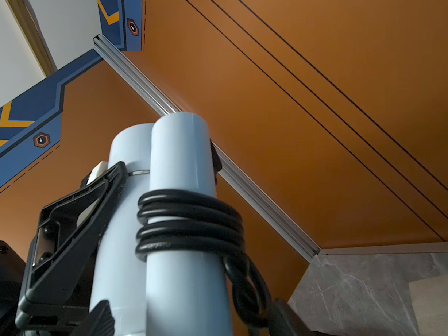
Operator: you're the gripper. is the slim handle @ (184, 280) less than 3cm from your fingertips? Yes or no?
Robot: Yes.
